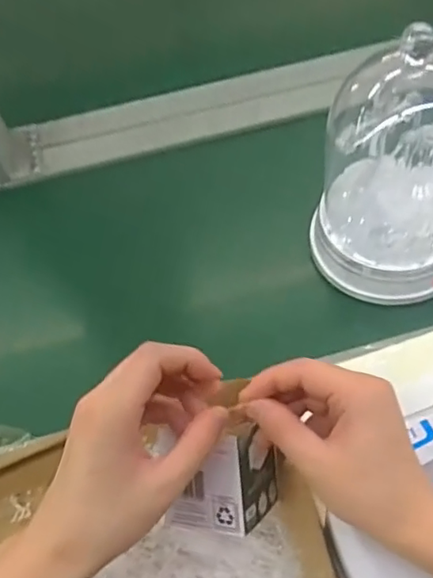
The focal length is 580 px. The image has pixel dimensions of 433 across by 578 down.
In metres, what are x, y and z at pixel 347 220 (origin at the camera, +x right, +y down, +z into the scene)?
(0.120, -0.059, 0.532)

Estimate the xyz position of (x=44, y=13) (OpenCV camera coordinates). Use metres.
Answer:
(-0.238, -0.383, 0.973)

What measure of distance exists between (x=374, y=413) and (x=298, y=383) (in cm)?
4.8

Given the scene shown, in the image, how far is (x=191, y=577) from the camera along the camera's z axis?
1.286 feet

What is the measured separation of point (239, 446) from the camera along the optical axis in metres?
0.361

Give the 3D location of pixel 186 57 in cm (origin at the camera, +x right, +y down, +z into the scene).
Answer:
(-4.2, -38.6, 111.4)

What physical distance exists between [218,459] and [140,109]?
18.88 inches

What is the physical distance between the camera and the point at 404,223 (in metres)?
0.523

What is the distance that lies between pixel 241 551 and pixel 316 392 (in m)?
0.162

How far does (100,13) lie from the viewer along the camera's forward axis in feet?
3.339

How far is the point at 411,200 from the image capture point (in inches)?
20.90

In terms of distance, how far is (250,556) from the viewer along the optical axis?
1.305 feet

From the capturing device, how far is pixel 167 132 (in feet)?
2.382

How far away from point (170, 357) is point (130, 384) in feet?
0.087

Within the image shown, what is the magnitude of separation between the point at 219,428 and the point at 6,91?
807 millimetres

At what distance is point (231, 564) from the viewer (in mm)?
396

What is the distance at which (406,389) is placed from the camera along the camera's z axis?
0.458 meters
